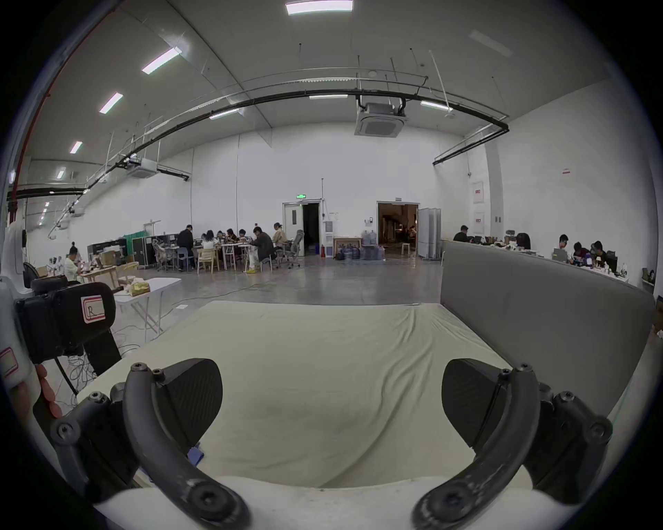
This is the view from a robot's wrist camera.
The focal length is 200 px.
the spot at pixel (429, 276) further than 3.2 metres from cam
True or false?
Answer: true
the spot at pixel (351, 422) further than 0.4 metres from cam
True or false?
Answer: true
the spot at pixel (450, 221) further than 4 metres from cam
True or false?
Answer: true
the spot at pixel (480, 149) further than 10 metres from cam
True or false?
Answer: false
